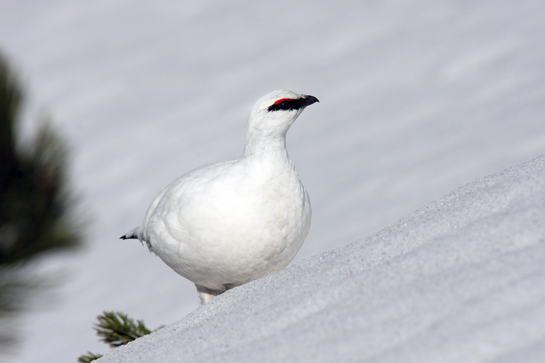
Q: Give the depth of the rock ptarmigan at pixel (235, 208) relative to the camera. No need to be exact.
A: 96 centimetres
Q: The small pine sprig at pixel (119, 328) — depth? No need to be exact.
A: 101 centimetres
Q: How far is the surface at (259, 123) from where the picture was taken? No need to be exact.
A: 99 centimetres
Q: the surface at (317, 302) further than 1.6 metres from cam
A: nope
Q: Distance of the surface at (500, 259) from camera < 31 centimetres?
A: nope
